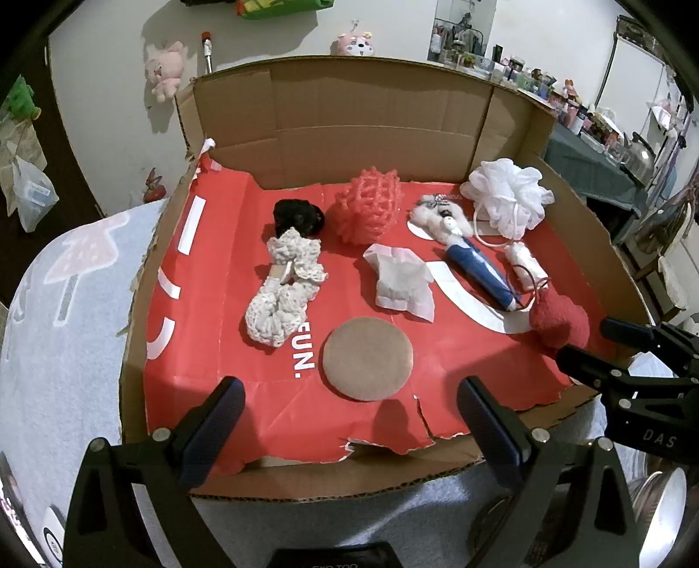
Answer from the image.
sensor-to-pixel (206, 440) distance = 0.071 m
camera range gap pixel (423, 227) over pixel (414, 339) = 0.062 m
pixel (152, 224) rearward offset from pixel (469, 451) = 0.114 m
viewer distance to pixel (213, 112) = 0.167 m
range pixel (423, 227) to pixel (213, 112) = 0.222 m
